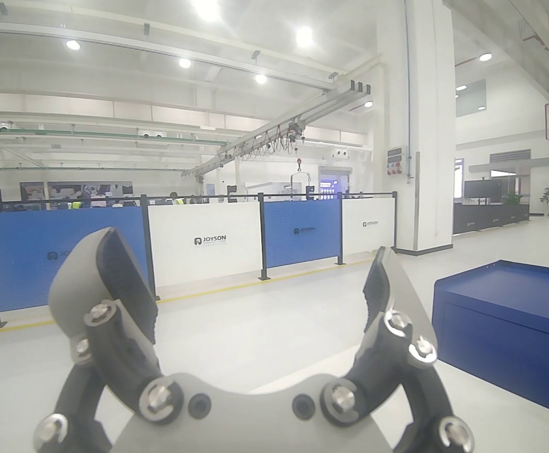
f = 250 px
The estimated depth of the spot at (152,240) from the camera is 268 cm.
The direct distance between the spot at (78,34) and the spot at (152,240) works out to 317 cm.
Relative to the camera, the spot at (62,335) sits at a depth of 196 cm.
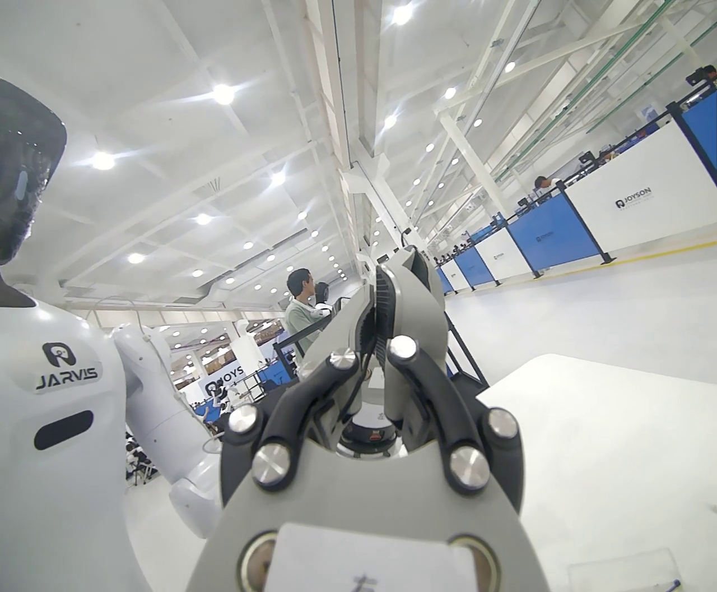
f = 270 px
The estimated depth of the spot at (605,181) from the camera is 272 cm.
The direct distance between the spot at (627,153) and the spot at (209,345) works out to 740 cm.
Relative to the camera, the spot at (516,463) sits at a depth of 6 cm.
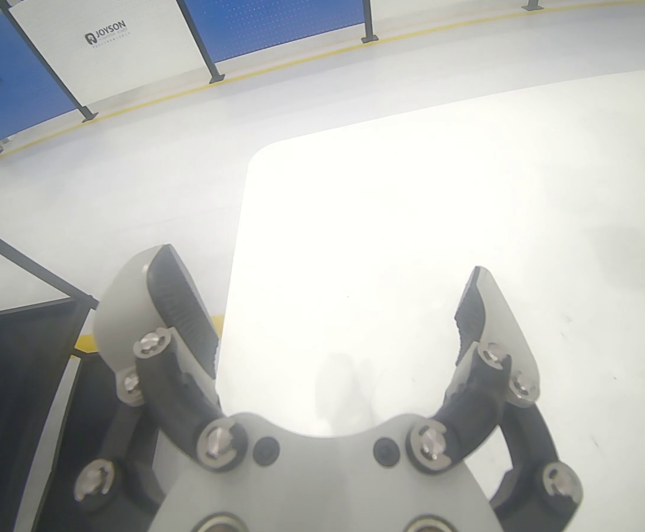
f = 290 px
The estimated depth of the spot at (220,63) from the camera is 259 cm.
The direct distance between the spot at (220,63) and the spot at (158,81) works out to 68 cm.
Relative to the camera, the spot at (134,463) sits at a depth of 7 cm.
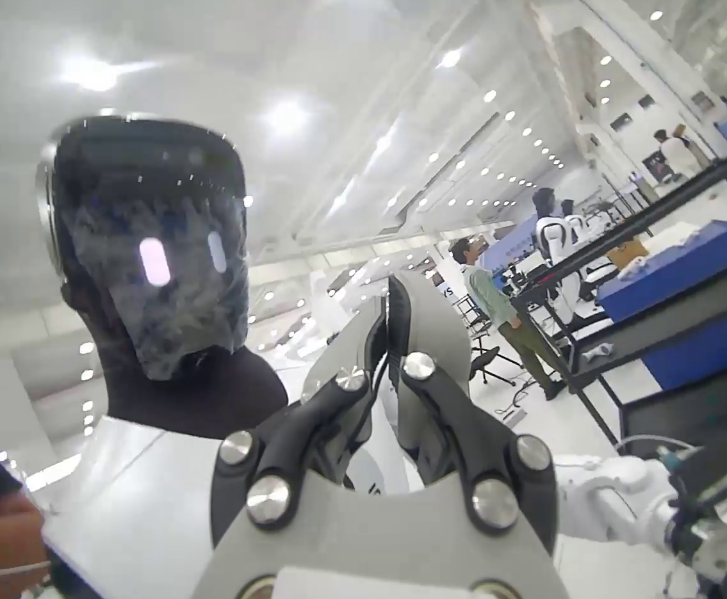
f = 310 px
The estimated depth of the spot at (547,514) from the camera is 6 cm.
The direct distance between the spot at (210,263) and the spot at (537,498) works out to 26 cm.
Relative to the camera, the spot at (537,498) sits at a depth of 6 cm.
